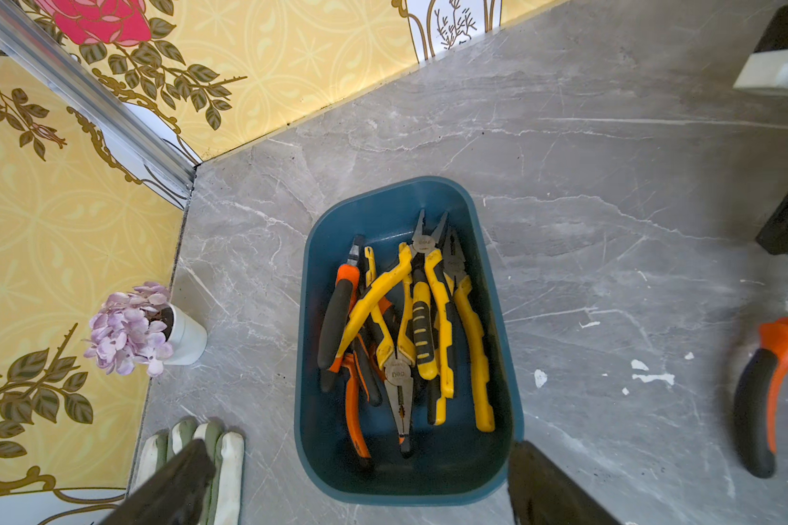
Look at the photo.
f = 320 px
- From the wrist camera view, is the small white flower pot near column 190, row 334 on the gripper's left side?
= yes
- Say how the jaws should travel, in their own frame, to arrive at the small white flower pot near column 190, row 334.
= 19.7 cm to the left; 14.5 cm down; 25.3 cm forward
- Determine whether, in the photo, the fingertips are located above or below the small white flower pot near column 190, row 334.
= below
